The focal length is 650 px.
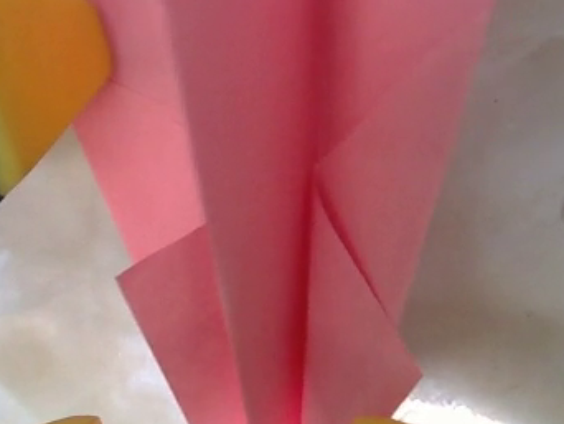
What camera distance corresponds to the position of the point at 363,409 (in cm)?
11.9

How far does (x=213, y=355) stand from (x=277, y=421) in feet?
0.06

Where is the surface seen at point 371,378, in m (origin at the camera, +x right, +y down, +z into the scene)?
(0.016, 0.030, 0.119)

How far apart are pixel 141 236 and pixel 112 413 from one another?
4.5 cm

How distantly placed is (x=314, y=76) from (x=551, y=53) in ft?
0.13

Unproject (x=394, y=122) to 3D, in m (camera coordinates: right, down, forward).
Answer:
(0.019, -0.015, 0.113)

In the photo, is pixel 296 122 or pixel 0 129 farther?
pixel 296 122

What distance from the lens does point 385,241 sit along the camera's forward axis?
11.7 cm

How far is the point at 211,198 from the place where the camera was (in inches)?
4.70

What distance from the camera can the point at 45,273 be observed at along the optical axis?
0.15m

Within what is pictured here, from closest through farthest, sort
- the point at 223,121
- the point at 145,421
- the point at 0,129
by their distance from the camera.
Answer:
the point at 0,129 → the point at 223,121 → the point at 145,421

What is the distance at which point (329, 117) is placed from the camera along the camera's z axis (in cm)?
11.8

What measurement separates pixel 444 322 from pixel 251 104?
0.168 feet

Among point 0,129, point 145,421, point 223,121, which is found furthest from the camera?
point 145,421

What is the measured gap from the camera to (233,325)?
0.401ft

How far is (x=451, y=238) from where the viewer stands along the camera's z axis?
11.4 cm

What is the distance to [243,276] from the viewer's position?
0.12 metres

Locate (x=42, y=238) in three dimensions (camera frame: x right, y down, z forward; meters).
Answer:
(-0.056, 0.006, 0.147)

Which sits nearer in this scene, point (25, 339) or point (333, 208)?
point (333, 208)

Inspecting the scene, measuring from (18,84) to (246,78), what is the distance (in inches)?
1.54

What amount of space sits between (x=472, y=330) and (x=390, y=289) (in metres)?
0.01

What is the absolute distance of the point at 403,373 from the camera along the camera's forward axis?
0.385 ft
